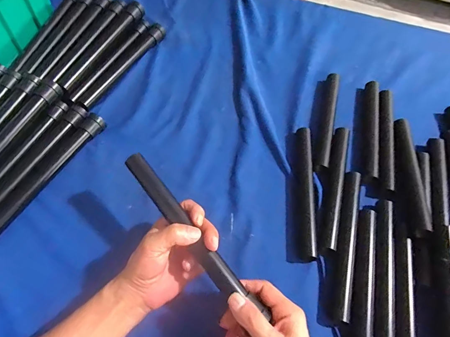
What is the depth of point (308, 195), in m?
0.46
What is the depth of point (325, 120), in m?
0.53
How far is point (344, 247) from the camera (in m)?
0.41
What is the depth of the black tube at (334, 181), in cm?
47.1
